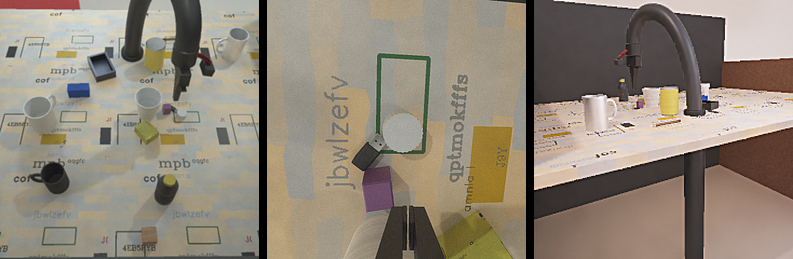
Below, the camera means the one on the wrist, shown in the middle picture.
How far away does the cap near [402, 131] sit from the point where this was shot? About 18.3 centimeters
Give the depth of the block near [377, 189] relative to the camera. About 18.0 centimeters
Find the depth of the plug near [369, 153]. About 20.1 centimeters
What's the camera depth reading for the box near [472, 240]? About 20.0 centimeters
What depth would a depth sensor at the camera report for pixel [517, 48]? About 20.1 centimeters
Range to pixel [317, 150]? About 20.7 centimeters
Give the depth of pixel [375, 0] relative to the camera. About 18.7 centimeters
